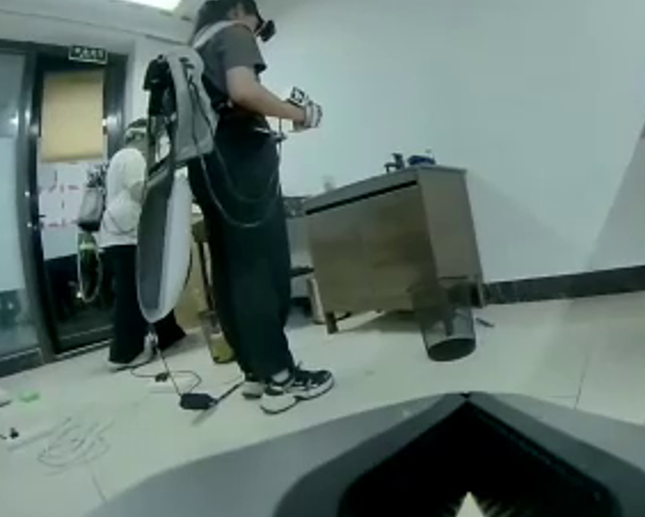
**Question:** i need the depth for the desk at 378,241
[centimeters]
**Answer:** 156.6 centimeters.

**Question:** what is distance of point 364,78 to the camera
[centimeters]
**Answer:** Maybe 206.0 centimeters.

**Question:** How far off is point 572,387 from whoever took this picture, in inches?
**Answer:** Maybe 27.1 inches.

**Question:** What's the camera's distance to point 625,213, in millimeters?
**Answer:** Looks like 1100 millimeters.

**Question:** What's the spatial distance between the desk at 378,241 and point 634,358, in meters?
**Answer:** Around 1.130 meters, point to point.

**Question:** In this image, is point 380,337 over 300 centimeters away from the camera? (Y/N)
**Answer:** N.

